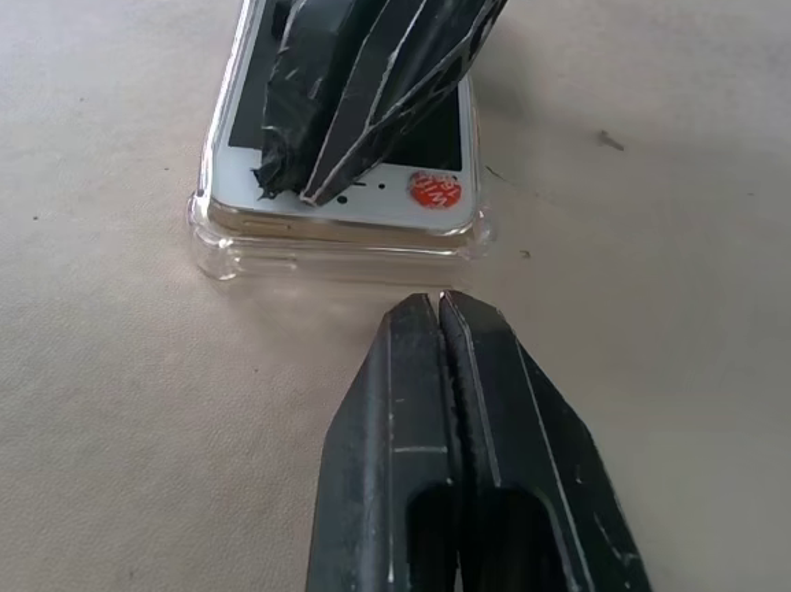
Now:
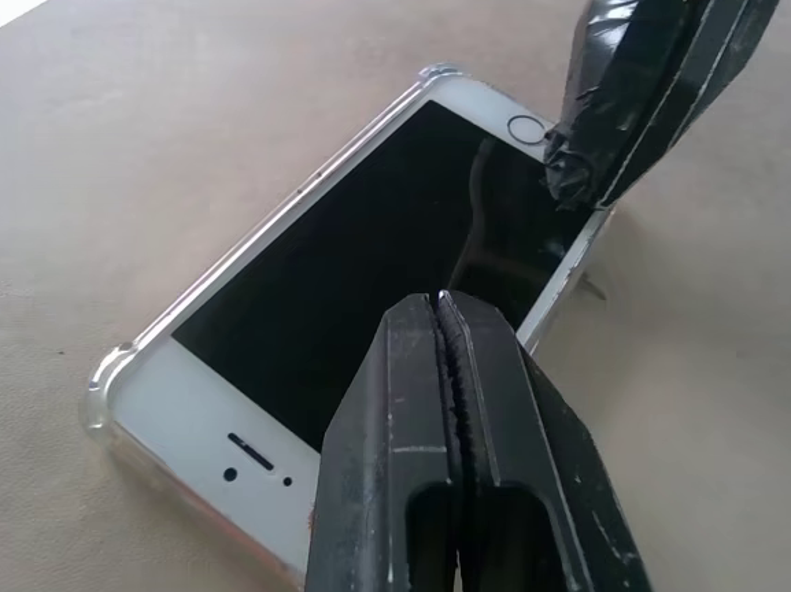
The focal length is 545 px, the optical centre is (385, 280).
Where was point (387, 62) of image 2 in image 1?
out of view
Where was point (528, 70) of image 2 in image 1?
out of view
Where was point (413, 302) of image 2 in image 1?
on the gripper
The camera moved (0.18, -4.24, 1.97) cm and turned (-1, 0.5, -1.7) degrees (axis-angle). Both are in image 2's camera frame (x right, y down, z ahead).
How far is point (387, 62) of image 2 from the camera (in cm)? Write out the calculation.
In image 1: out of view, so can't triangulate
Depth ~ 15.6 cm
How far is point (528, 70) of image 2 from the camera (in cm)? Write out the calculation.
In image 1: out of view, so can't triangulate
Depth ~ 16.5 cm
